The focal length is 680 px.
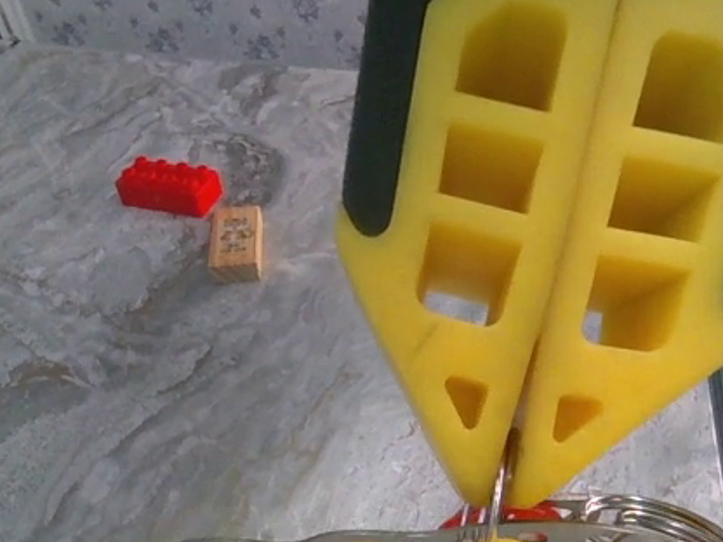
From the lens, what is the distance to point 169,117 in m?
0.594

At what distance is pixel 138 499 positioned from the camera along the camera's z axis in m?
0.313

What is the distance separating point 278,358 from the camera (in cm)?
37.5

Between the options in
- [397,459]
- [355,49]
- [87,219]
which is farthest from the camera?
[355,49]

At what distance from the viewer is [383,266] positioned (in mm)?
77

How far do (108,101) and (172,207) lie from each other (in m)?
0.195

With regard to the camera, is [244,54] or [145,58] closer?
[145,58]

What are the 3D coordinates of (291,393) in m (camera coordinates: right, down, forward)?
(-0.036, 0.064, 0.356)

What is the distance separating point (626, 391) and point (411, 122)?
1.54 inches

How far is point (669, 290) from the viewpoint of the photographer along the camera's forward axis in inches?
3.02

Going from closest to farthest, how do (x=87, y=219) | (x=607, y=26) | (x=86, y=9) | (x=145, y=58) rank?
1. (x=607, y=26)
2. (x=87, y=219)
3. (x=145, y=58)
4. (x=86, y=9)

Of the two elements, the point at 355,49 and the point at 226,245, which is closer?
the point at 226,245

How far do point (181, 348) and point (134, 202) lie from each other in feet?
0.494

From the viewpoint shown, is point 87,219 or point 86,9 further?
point 86,9

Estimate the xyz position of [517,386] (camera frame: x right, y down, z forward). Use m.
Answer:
(0.018, 0.013, 0.077)

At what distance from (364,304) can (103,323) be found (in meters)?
0.360

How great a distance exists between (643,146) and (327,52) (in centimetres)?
70.5

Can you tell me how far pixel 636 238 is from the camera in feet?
0.240

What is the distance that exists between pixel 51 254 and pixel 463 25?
0.439 metres

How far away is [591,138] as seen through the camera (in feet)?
0.240

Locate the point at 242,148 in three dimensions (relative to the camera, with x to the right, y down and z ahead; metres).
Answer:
(-0.092, -0.094, 0.549)

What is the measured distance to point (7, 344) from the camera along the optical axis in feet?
1.298

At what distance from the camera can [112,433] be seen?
1.127 feet
